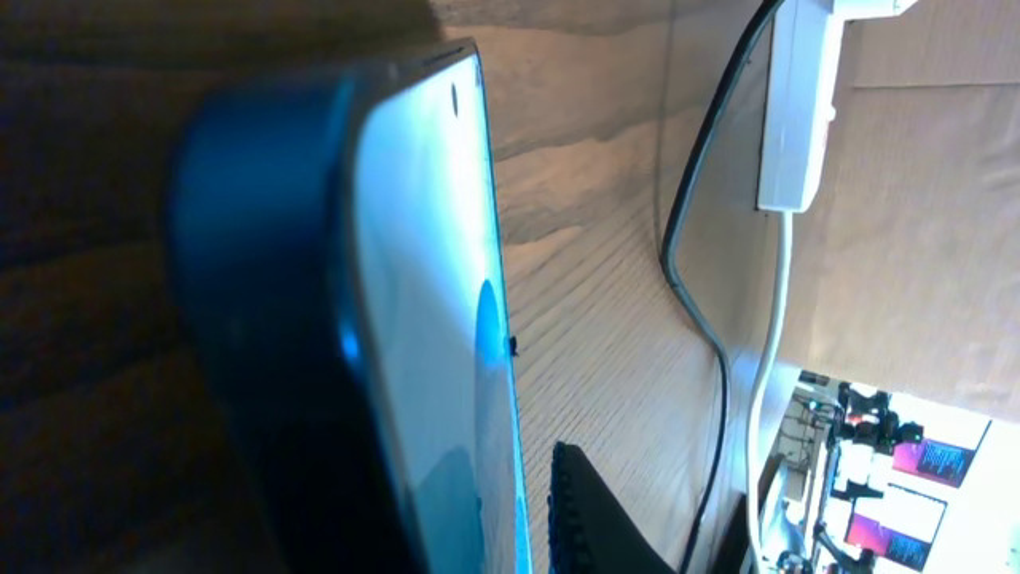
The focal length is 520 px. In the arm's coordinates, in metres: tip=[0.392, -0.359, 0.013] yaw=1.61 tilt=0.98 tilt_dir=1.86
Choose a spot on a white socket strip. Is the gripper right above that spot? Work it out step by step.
White socket strip: pixel (797, 112)
Spot straight below the gripper: (431, 438)
Offset right in the image: about 0.251 m
Offset up in the image: about 0.081 m
Image right, in the arm's axes = (cos(yaw), sin(yaw)) = (cos(1.61), sin(1.61)) = (-0.039, 0.999)
Image up, in the arm's axes = (-sin(yaw), cos(yaw)) = (-0.999, -0.039)
Move = offset right * image right + offset up * image up = 0.251 * (-0.039, 0.999) + 0.081 * (-0.999, -0.039) = (-0.091, 0.248) m
Target = tip + move = (0.392, -0.359) + (-0.091, 0.248) = (0.301, -0.111) m
Distance to move = sqrt((-0.091)^2 + 0.248^2) = 0.264 m
Lined up (within 0.02 m)? 0.264 >= 0.02, so no
